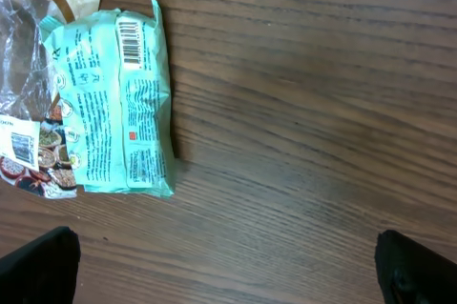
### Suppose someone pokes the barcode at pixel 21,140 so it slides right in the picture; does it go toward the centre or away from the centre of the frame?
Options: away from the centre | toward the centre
toward the centre

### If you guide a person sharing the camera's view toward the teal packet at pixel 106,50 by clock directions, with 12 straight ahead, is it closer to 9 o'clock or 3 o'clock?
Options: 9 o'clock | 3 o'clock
9 o'clock

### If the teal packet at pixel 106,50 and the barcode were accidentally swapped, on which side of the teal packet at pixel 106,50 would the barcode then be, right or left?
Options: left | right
right

